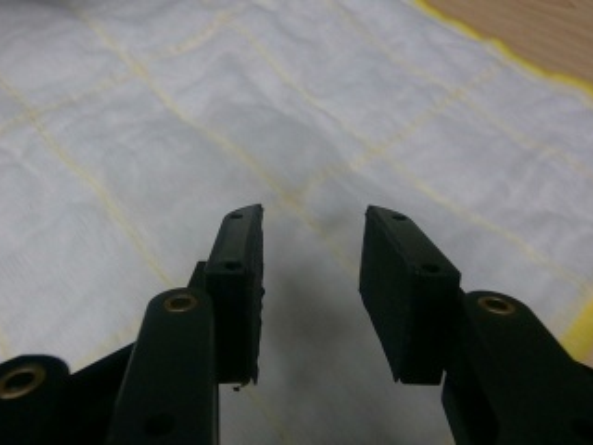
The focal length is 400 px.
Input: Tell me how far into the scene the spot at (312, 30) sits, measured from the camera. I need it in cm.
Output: 18.6 centimetres
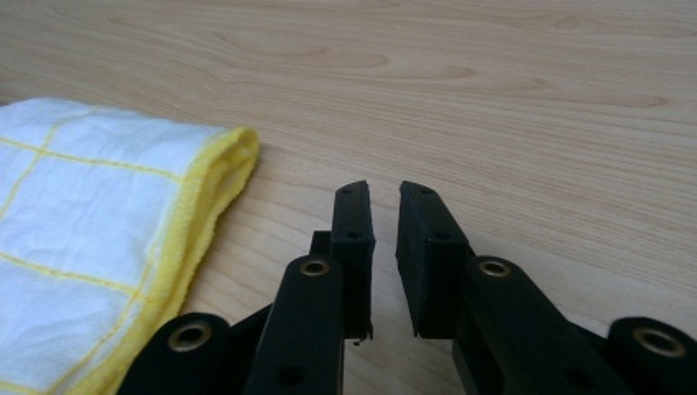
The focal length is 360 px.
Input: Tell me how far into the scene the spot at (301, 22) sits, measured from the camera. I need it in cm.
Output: 25.2 centimetres
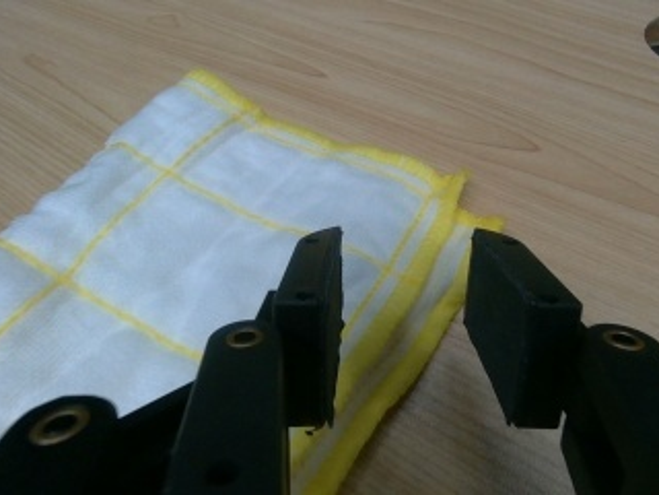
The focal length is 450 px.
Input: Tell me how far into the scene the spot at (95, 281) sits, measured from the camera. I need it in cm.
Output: 14.3 centimetres
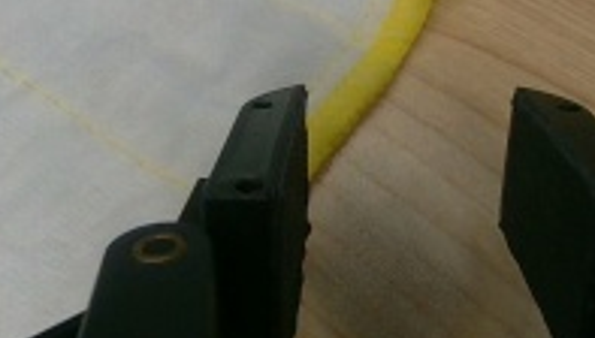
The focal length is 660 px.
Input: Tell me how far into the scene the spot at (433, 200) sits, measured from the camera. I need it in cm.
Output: 12.1 centimetres
